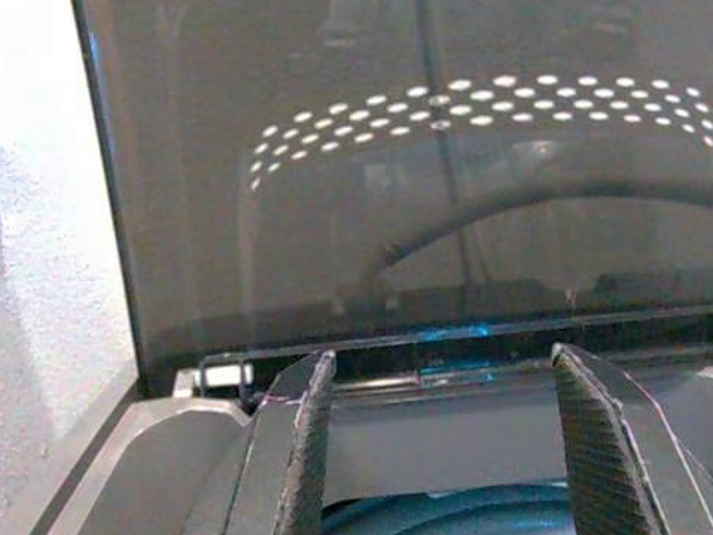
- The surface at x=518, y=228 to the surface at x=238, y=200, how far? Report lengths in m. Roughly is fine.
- Around 0.16m, point to point.
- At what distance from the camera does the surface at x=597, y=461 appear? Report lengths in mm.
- 85mm from the camera.
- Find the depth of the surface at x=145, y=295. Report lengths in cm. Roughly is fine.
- It's about 35cm away.
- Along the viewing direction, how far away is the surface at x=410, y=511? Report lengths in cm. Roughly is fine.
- It's roughly 39cm from the lens.
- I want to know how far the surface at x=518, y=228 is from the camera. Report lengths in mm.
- Depth: 359mm.
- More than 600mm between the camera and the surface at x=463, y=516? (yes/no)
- No.
